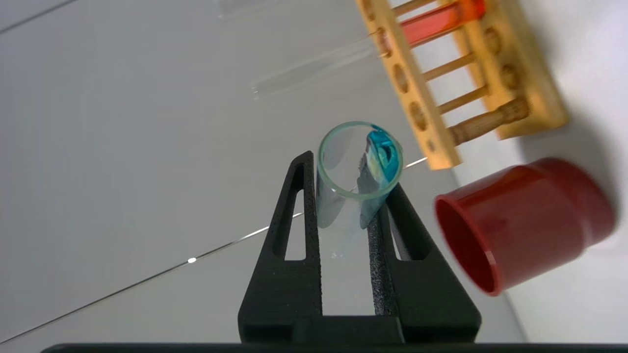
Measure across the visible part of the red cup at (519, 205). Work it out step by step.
Physical size ≈ 7.5 cm
Opposite edges: (503, 169), (549, 269)
Apparent size = √((549 - 503)² + (269 - 169)²) = 110 px
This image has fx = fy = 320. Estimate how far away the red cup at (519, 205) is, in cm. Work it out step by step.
Depth = focal length × physical size / apparent size = 320 × 7.5 / 110 = 21.8 cm
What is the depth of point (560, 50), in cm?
19.9
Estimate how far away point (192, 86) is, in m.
0.443
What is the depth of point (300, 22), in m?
0.440
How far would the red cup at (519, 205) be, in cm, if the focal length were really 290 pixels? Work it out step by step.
Depth = focal length × physical size / apparent size = 290 × 7.5 / 110 = 19.8 cm
